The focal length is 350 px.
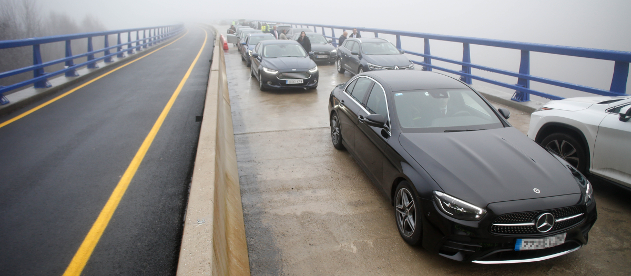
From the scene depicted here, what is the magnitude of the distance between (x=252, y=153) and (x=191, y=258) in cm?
374

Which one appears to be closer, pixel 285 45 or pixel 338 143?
pixel 338 143

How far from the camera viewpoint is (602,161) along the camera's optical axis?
4.08 m

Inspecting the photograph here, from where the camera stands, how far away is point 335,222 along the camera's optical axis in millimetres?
3893

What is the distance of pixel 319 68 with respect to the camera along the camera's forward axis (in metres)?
16.6

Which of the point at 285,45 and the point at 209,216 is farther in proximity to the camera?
the point at 285,45

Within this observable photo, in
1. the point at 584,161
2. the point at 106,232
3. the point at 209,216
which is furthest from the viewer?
the point at 584,161

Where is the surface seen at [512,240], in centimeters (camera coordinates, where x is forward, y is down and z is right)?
(287, 83, 160)

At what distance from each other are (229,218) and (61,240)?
1.57m

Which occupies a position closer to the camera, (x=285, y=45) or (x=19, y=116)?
(x=19, y=116)

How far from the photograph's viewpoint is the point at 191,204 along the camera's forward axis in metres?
2.89

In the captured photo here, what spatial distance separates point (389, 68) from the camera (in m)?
11.4

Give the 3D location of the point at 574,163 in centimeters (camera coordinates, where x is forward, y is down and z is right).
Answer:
(451, 32, 331)

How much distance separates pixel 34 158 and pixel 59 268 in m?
3.11

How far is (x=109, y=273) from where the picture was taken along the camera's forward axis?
2.91 meters

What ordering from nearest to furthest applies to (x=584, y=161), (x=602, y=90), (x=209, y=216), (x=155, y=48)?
(x=209, y=216) < (x=584, y=161) < (x=602, y=90) < (x=155, y=48)

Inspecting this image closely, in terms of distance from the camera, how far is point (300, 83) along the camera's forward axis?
1102 centimetres

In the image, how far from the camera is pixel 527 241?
2877 mm

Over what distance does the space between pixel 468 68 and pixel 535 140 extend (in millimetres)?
6450

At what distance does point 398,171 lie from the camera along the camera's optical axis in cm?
360

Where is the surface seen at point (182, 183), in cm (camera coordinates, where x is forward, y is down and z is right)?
(454, 58, -170)

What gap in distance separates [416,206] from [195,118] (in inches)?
220

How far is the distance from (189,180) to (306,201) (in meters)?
1.58
